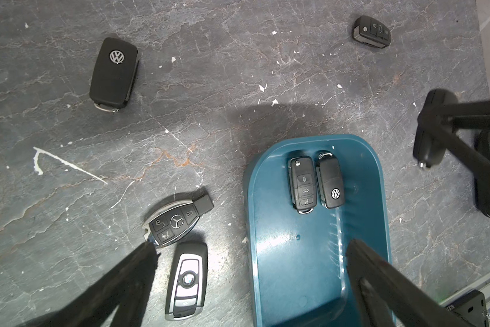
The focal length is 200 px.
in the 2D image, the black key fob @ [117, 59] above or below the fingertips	above
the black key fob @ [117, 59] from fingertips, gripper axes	left 13cm / up 7cm / forward 15cm
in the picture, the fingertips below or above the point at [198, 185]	below
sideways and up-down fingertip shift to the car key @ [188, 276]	left 7cm / down 12cm
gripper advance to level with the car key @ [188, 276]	6cm
